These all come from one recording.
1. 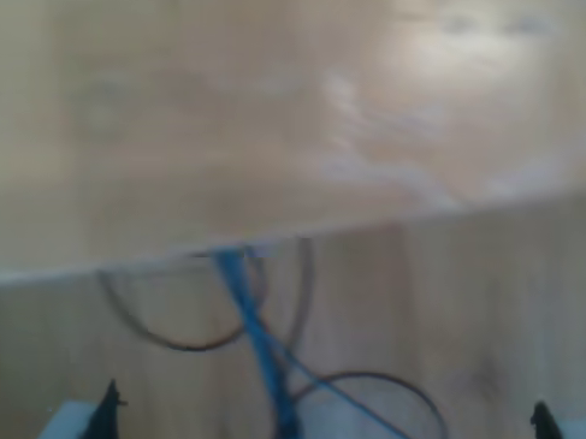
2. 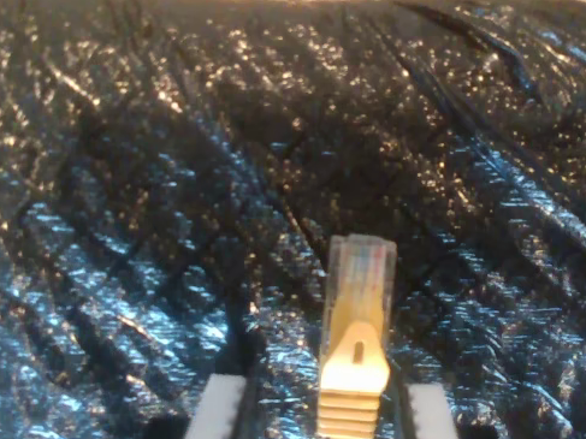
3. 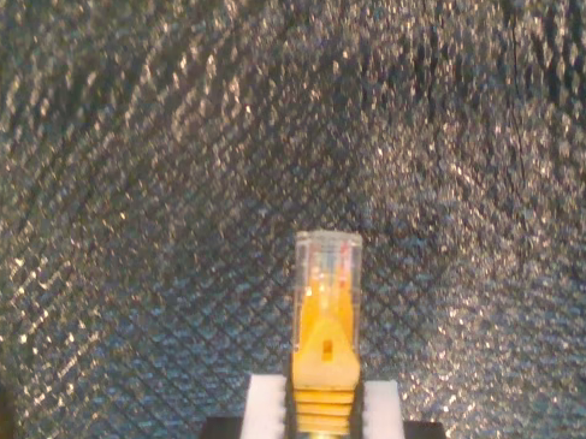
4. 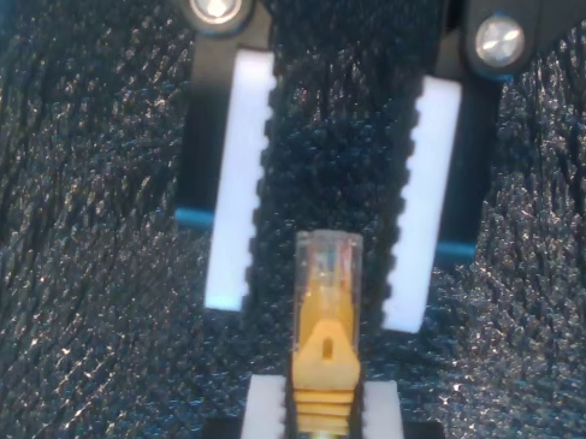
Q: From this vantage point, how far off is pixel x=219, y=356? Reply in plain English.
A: Maybe 37.3 cm.
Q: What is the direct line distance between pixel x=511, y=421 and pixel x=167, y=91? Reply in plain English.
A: roughly 24.3 cm
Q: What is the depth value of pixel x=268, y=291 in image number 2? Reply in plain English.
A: I'd say 14.6 cm.
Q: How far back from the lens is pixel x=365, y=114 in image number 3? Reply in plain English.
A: Approximately 35.1 cm.
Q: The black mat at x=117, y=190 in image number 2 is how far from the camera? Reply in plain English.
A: 13.8 cm from the camera.
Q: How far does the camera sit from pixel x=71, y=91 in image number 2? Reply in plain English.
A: Depth: 13.2 cm.
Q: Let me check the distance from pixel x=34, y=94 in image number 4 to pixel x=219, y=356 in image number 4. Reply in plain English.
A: I get 17.0 cm.
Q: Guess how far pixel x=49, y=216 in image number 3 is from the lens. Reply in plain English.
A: 36.6 cm, roughly.
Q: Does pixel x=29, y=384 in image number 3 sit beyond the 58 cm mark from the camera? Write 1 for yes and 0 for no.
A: 0
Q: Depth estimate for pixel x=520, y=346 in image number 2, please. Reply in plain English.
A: The camera is 15.5 cm from pixel x=520, y=346 in image number 2.
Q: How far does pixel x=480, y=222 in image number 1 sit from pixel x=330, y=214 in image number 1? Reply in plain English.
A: Close to 14.9 cm.
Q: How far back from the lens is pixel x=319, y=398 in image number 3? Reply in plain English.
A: 12.7 cm.
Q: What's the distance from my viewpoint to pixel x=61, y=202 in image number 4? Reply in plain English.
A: Its depth is about 39.1 cm.
